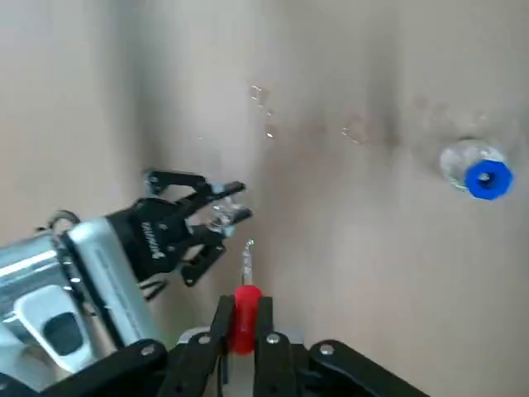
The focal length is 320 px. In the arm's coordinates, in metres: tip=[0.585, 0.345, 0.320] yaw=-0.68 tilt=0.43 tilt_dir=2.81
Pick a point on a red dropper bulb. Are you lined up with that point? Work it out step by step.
Red dropper bulb: pixel (243, 318)
Where the gripper would land: (351, 184)
Error right in the image ≈ 0.004 m
Error up in the image ≈ 0.006 m (as if seen from straight overhead; perspective puts the point's pixel below the landing spot)
Image right, in the arm's axes = (cos(yaw), sin(yaw)) = (cos(-0.68), sin(-0.68)) = (0.778, -0.629)
Image up, in the arm's axes = (-sin(yaw), cos(yaw)) = (0.629, 0.778)
Move = error right * image right + error up * image up = 0.004 * (0.778, -0.629) + 0.006 * (0.629, 0.778) = (0.007, 0.002) m
Goal = tip + move = (0.585, 0.345) + (0.007, 0.002) = (0.592, 0.347) m
Distance to move = sqrt(0.007^2 + 0.002^2) = 0.007 m
Lined up (within 0.02 m)? 0.007 < 0.02, so yes
